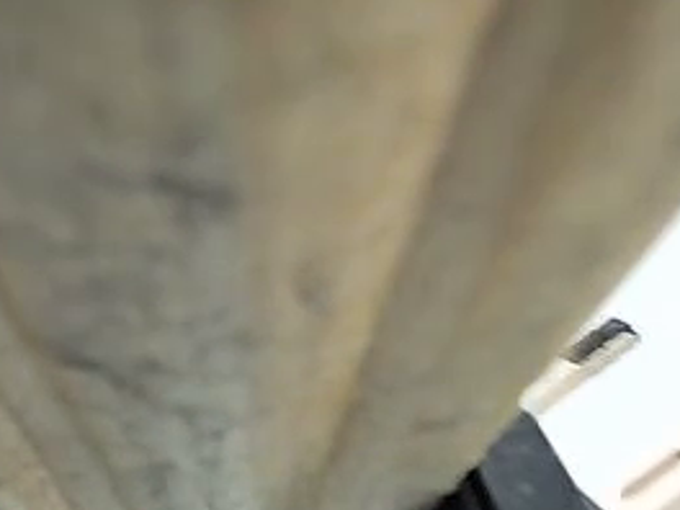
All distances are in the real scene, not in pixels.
Between point x=186, y=495 and point x=11, y=16, the distance is 3.9 cm.
The Euclidean distance from point x=622, y=423 to point x=137, y=124 measures 41.5 cm.
Looking through the camera, point x=11, y=16 is about 3.5 cm away.
From the lens, point x=186, y=495 is about 6.0 cm away.
Between point x=137, y=124 and point x=611, y=439, the one closer to the camera is point x=137, y=124.
The distance from the camera to point x=622, y=423 minus the distance to point x=513, y=330 comes out to 35.9 cm.
